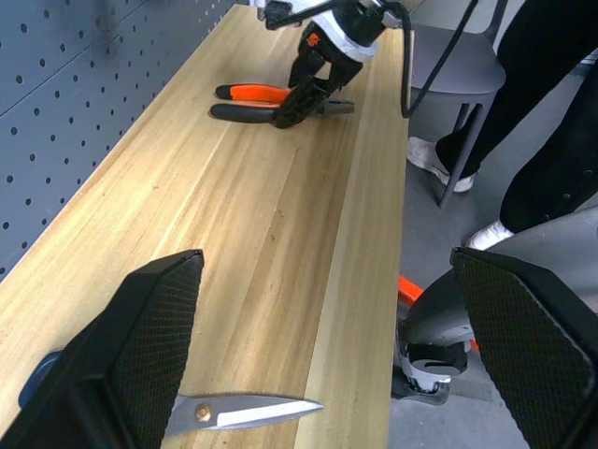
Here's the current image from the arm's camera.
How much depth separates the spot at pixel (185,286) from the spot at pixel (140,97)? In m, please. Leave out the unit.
0.305
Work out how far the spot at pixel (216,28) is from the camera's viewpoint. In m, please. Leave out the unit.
0.501
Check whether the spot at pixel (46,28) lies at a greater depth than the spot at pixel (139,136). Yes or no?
no
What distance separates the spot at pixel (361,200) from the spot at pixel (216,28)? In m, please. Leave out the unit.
0.349
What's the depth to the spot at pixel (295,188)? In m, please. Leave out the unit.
0.327
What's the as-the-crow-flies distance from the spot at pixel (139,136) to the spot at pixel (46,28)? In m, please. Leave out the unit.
0.114
